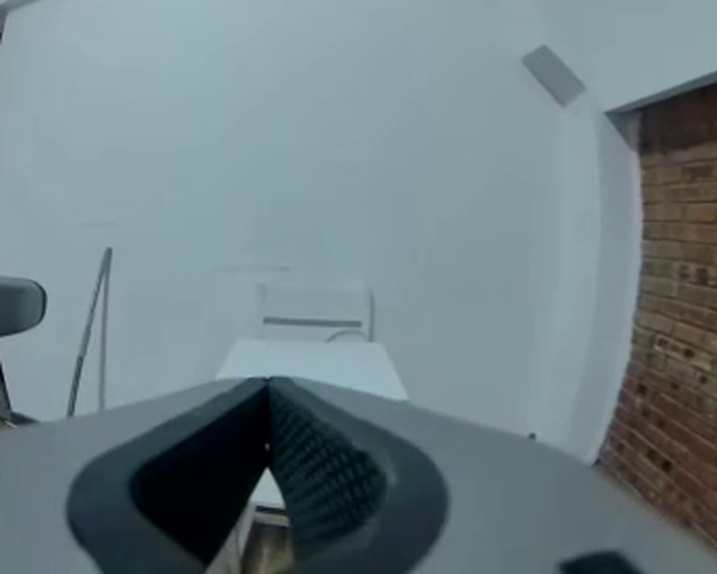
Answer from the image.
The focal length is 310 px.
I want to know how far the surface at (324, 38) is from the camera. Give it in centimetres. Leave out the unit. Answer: 80.3
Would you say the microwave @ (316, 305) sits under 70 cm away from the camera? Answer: No.
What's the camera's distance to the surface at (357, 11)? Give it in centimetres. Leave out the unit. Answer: 79.6
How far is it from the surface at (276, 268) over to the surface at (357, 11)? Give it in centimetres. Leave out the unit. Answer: 90.5
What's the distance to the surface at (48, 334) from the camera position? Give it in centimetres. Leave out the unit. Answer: 89.2
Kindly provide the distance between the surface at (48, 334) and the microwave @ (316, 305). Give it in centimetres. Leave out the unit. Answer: 111.1
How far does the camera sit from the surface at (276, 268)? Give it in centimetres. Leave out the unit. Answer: 96.1
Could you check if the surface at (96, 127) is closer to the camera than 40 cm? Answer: No.
